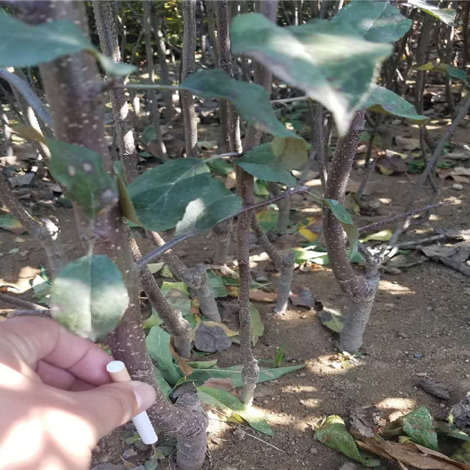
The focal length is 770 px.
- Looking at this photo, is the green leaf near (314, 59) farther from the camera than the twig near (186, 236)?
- no
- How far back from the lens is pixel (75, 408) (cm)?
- 45.1 cm
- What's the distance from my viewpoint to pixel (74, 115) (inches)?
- 15.8 in
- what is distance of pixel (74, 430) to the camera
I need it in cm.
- 44.4 cm
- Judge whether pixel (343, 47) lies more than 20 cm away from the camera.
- yes
